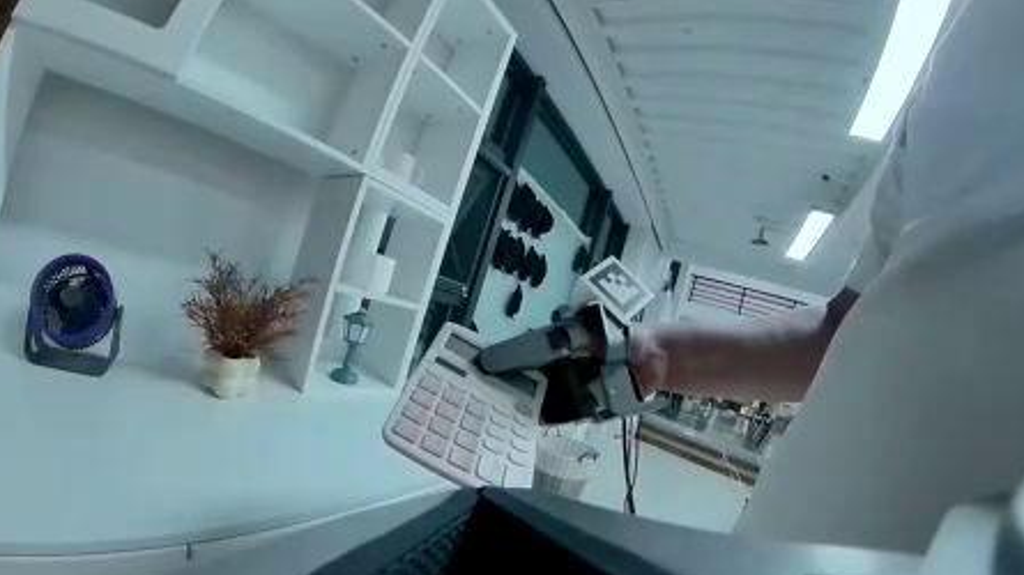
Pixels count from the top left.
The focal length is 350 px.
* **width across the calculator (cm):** 12.1
